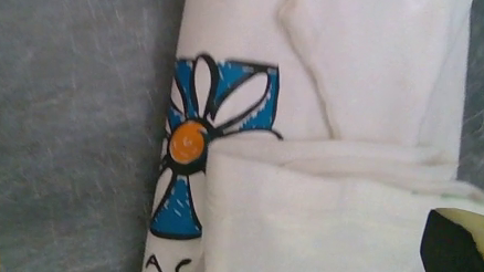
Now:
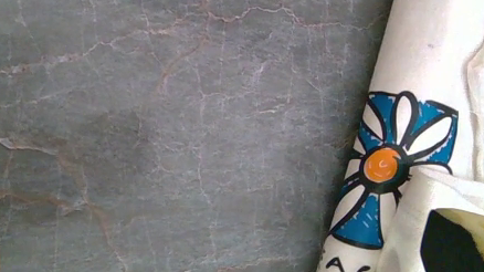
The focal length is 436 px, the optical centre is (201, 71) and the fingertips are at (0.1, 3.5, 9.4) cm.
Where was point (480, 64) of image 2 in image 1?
[292, 8]
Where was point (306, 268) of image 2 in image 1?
[134, 269]
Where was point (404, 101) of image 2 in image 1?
[202, 65]
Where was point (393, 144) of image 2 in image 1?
[195, 116]
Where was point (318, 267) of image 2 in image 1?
[142, 266]
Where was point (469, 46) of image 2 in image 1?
out of view
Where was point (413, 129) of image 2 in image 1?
[216, 96]
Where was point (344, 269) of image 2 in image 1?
[160, 266]
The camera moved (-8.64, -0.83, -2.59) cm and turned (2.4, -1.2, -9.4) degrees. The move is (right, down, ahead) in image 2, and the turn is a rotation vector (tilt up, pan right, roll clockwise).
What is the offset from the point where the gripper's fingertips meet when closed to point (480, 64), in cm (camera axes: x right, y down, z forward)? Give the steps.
Same point in image 1: (292, 8)
Lens distortion: small
With the camera's turn undone = (292, 8) rotated by (-2.4, 1.2, 9.4) degrees = (309, 43)
Disparity in x = 309 - 480 = -171 px
Pixels from centre = 309 - 201 = 108 px
Depth = (focal length · move right - pixels from centre · move ahead) / disparity = (436 · (-8.64) - 108 · (-2.59)) / (-171) = (-3767.04 - (-279.72)) / (-171) = -3487.32 / (-171) = 20.4 cm
Right of the camera = (x - centre x) · depth / focal length = (480 - 201) · 20.4 / 436 = 13.1 cm
Down from the camera = (y - centre y) · depth / focal length = (64 - 71) · 20.4 / 436 = -0.3 cm
From the fingertips = (right, down, depth) - fingertips = (13.1, -0.3, 20.4) - (0.1, 3.5, 9.4) = (13.0, -3.8, 11.0) cm
Between the fingers? no
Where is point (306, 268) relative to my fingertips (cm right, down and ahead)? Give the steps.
Same point in image 1: (134, 269)
Lens distortion: small
With the camera's turn undone = (134, 269) rotated by (-2.4, 1.2, 9.4) degrees = (109, 277)
Disparity in x = 109 - 306 = -197 px
Pixels from centre = 109 - 201 = -92 px
Depth = (focal length · move right - pixels from centre · move ahead) / disparity = (436 · (-8.64) - (-92) · (-2.59)) / (-197) = (-3767.04 - 238.28) / (-197) = -4005.32 / (-197) = 20.3 cm
Right of the camera = (x - centre x) · depth / focal length = (306 - 201) · 20.3 / 436 = 4.9 cm
Down from the camera = (y - centre y) · depth / focal length = (268 - 71) · 20.3 / 436 = 9.2 cm
From the fingertips = (right, down, depth) - fingertips = (4.9, 9.2, 20.3) - (0.1, 3.5, 9.4) = (4.8, 5.7, 10.9) cm
Between the fingers? no
